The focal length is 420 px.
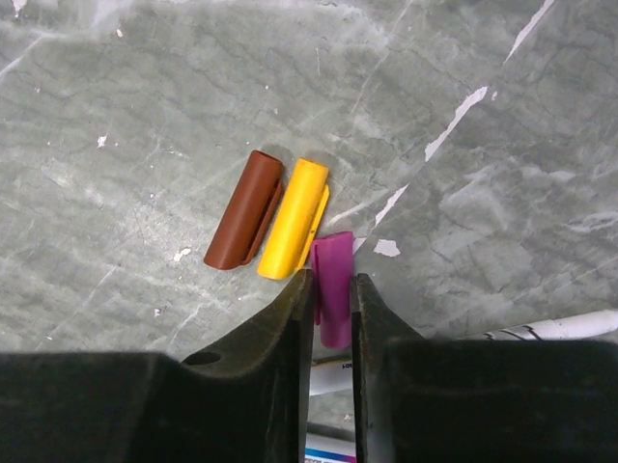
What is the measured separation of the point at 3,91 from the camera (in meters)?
0.15

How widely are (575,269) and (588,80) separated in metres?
0.07

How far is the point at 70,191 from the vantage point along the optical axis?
0.511 ft

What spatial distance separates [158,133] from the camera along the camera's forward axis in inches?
5.83

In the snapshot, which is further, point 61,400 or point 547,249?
point 547,249

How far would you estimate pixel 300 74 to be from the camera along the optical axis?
139 millimetres

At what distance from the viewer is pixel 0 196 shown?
15.9 cm

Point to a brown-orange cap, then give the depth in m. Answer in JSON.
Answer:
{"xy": [245, 209], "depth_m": 0.140}

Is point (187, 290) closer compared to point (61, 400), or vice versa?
point (61, 400)

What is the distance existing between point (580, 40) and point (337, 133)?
0.280ft

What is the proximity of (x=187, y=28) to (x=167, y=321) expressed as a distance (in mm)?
104

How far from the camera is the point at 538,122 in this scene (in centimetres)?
13.4

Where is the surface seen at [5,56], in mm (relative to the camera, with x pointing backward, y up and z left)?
(-148, 58, 100)

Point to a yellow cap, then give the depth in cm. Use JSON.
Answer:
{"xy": [294, 218], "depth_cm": 13.9}

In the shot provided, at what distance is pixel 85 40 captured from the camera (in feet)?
0.47

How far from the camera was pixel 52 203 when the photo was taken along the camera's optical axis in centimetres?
15.7

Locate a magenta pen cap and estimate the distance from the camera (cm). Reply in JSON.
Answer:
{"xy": [332, 275], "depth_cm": 14.7}

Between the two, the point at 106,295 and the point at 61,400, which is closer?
the point at 61,400

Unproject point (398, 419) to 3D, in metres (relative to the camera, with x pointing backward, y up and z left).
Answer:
(-0.033, -0.015, -0.007)

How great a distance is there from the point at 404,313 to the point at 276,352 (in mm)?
86
